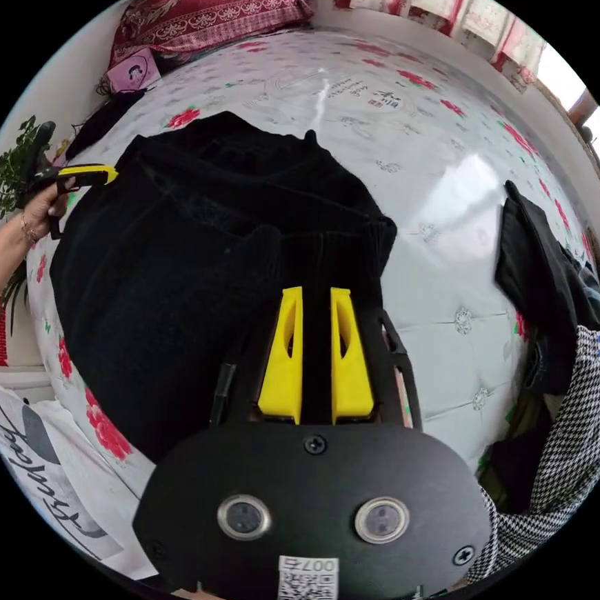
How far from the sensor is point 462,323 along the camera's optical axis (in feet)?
0.703

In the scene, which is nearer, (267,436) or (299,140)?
(267,436)

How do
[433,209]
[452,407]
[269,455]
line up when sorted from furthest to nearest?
[433,209] > [452,407] > [269,455]

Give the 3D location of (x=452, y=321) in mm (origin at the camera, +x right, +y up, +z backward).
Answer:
(210, -31, -215)

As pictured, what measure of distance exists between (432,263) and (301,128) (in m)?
0.323

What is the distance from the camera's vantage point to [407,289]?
0.730ft

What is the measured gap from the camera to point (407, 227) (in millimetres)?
236

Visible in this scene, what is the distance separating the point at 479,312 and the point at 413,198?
0.670ft

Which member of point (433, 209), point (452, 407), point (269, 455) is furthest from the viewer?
point (433, 209)

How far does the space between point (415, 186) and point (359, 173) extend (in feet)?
0.319

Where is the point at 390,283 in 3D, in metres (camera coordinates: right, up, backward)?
(0.112, 0.021, -0.224)

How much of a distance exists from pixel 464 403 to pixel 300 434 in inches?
11.96

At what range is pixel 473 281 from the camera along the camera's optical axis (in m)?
0.223

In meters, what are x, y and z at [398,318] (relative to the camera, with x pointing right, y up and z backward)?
(0.120, -0.024, -0.217)

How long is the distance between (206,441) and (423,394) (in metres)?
0.255

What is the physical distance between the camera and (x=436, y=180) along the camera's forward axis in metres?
0.251

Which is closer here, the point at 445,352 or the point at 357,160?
the point at 445,352

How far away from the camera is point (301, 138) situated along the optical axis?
10.38 inches

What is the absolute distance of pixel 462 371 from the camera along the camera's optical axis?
0.204m

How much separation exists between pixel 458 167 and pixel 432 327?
35.1 cm

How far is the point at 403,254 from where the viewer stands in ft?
0.754

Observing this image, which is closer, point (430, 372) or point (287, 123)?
point (430, 372)

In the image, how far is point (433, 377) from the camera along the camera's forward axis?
20.5cm
